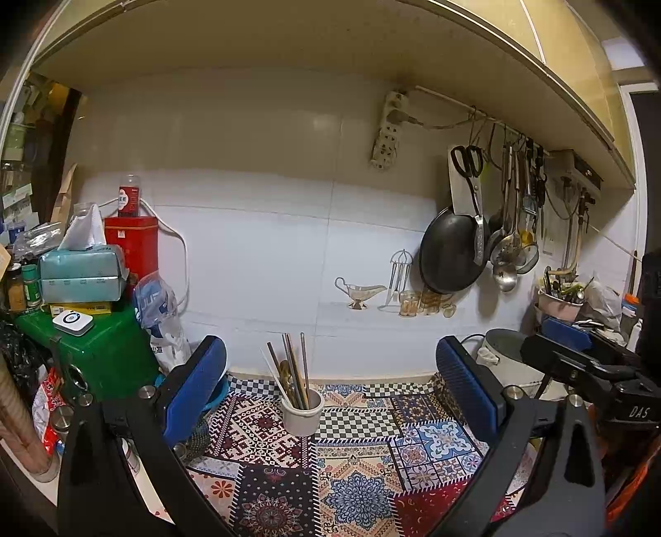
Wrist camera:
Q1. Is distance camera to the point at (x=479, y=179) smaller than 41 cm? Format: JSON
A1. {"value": false}

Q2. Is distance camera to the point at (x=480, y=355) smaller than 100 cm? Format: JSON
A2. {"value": true}

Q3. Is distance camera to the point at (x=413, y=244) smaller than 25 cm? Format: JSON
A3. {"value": false}

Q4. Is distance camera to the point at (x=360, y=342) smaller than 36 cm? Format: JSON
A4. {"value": false}

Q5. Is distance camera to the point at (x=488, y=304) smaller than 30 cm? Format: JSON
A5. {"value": false}

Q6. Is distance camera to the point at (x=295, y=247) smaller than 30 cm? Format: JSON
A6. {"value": false}

